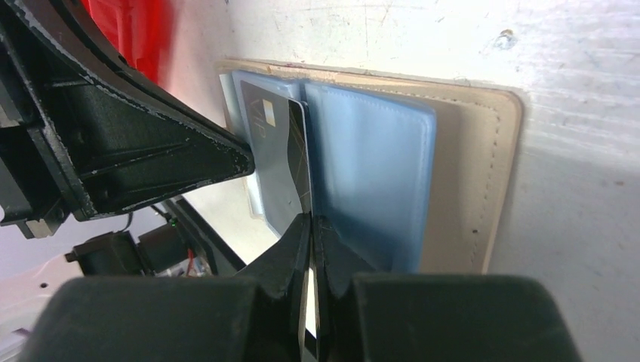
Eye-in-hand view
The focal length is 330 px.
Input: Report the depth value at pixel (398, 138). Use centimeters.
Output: 9.5 centimeters.
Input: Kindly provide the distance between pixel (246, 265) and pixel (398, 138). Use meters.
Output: 0.285 meters.
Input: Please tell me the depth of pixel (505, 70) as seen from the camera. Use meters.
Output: 0.072 meters.
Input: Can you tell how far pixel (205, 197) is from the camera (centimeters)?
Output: 34.8 centimeters.
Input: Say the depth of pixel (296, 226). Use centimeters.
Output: 12.3 centimeters.
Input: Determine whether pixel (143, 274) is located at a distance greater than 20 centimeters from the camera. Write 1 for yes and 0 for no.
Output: 1
